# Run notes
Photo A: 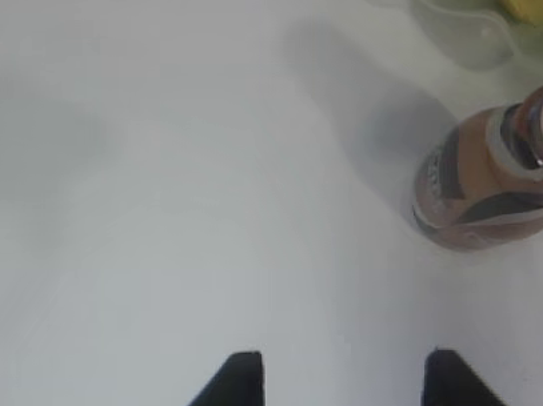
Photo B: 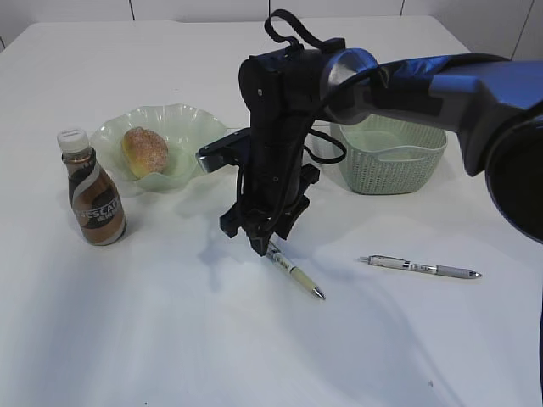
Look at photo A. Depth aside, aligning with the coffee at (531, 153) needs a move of 6.5 cm right and 1.6 cm up.
